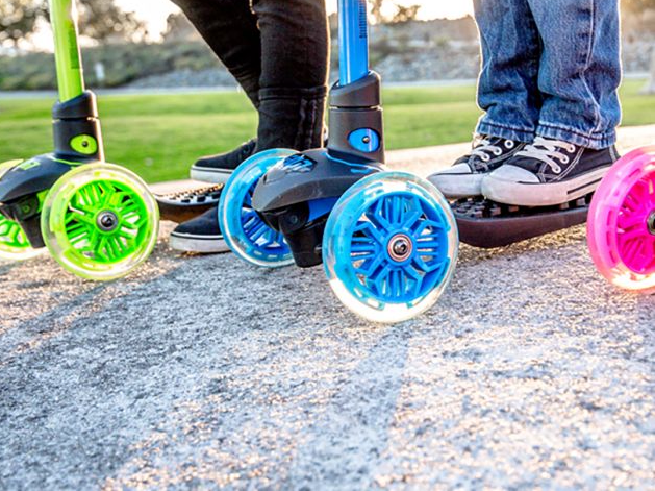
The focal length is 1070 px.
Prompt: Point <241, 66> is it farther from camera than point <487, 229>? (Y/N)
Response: Y

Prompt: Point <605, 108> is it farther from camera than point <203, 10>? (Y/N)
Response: N

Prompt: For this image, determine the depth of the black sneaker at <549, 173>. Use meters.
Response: 1.29 meters

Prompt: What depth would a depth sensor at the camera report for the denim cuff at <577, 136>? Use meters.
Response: 1.31 meters

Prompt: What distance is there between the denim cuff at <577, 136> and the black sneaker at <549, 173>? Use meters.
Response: 0.06 meters

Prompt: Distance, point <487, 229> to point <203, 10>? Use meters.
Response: 0.56 meters

